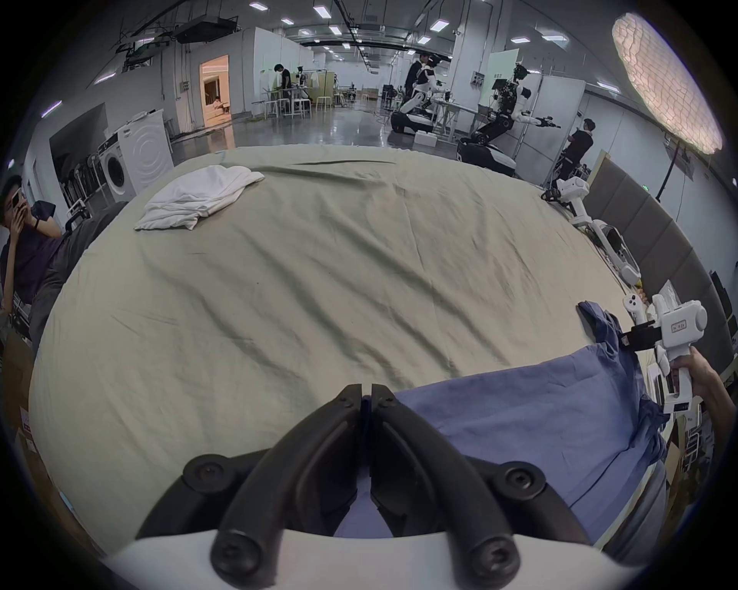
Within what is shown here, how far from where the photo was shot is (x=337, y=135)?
2455 millimetres

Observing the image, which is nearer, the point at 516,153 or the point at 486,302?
the point at 486,302

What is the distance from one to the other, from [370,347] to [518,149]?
3.719m

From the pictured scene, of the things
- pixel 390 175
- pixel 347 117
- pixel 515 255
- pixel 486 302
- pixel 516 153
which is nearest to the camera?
pixel 486 302

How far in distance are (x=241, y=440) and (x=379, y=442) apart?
0.135 metres

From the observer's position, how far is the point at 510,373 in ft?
0.614

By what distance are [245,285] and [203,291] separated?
0.190ft

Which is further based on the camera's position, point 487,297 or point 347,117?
point 347,117

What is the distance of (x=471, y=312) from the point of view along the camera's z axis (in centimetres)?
23.9

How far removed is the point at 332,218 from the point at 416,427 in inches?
12.13

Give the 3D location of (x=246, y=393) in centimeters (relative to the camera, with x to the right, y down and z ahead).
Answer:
(-10.7, 8.5, 15.8)

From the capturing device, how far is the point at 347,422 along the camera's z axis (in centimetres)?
7.8

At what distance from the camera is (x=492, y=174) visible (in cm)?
65.7

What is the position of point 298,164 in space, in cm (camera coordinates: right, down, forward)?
(-17.8, -33.0, 46.7)

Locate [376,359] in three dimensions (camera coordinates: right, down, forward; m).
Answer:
(0.006, 0.058, 0.193)

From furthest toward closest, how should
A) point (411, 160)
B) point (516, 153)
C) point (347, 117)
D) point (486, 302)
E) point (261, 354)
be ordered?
point (347, 117) > point (516, 153) > point (411, 160) > point (486, 302) > point (261, 354)

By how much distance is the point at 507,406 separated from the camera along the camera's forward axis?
164mm

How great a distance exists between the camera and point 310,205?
33.8 centimetres

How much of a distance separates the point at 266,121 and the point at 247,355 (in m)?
5.290

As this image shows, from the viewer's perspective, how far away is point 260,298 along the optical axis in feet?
0.717

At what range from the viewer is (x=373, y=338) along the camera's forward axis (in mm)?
206

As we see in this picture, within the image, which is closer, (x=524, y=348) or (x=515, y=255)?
(x=524, y=348)

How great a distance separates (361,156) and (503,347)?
589mm
